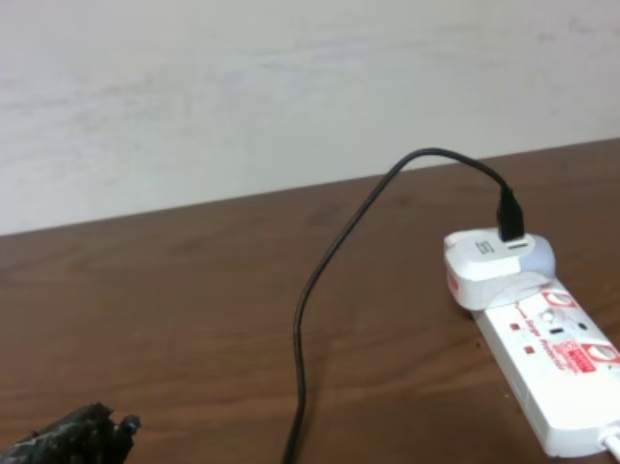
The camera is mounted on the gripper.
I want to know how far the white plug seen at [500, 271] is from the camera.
13.2 in.
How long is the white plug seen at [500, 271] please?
2.8 in.
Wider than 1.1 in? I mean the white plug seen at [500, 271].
Yes.
